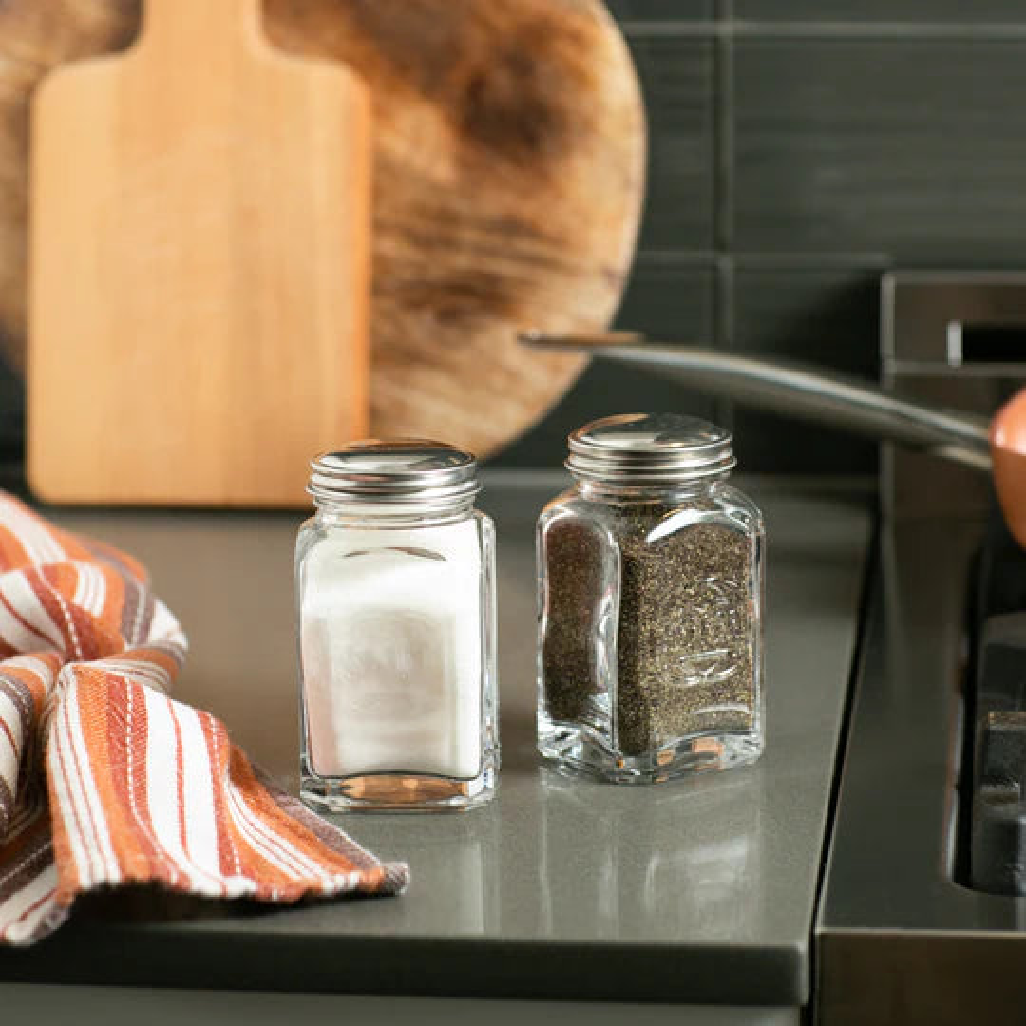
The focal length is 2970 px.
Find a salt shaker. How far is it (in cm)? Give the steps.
Location: (396, 629)
Edge pixels: (392, 443), (399, 808)
Size in pixels = sqrt((399 - 392)^2 + (808 - 443)^2) = 365 px
Actual size: about 9.8 cm
Depth = focal length * actual size / size in pixels = 2970 * 9.8 / 365 = 79.7 cm
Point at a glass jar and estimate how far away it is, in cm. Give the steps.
Location: (648, 605)
Edge pixels: (648, 779), (652, 415)
Size in pixels = sqrt((652 - 648)^2 + (779 - 415)^2) = 364 px
Actual size: about 10.1 cm
Depth = focal length * actual size / size in pixels = 2970 * 10.1 / 364 = 82.4 cm
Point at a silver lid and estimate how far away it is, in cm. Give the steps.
Location: (396, 474)
Edge pixels: (310, 474), (475, 474)
Size in pixels = 475 - 310 = 165 px
Actual size: about 4.4 cm
Depth = focal length * actual size / size in pixels = 2970 * 4.4 / 165 = 79.2 cm
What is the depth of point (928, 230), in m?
1.206
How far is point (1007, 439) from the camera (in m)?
1.006
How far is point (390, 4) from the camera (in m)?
1.205
